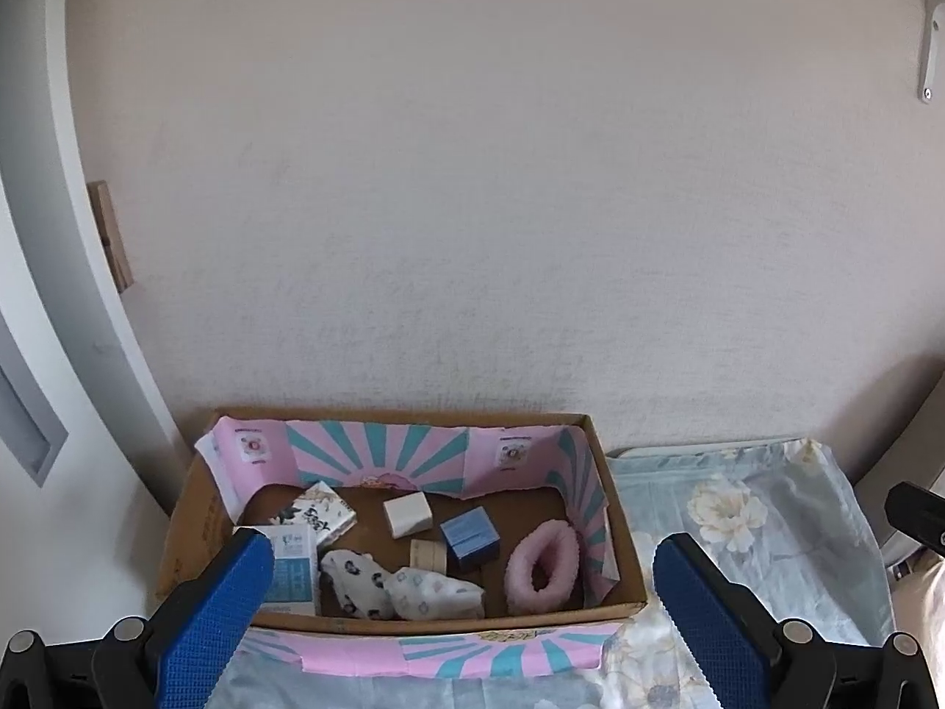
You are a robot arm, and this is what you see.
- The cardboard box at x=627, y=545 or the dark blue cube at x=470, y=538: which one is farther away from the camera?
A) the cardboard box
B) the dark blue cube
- B
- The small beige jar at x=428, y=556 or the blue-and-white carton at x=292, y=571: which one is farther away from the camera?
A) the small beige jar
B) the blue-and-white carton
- A
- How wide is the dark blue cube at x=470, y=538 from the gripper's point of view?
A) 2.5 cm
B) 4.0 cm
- B
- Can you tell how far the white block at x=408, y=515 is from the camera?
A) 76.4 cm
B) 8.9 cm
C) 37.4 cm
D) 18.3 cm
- C
